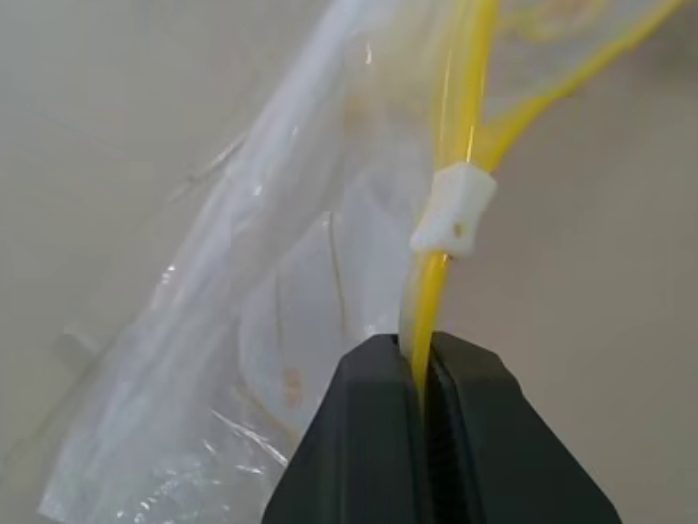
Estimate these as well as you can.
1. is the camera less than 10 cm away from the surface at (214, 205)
No.
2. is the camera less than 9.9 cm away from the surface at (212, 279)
No.
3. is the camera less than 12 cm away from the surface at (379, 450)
Yes.
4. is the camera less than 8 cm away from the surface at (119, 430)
No.
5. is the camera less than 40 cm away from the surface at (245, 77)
Yes.
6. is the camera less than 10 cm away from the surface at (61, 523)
No.
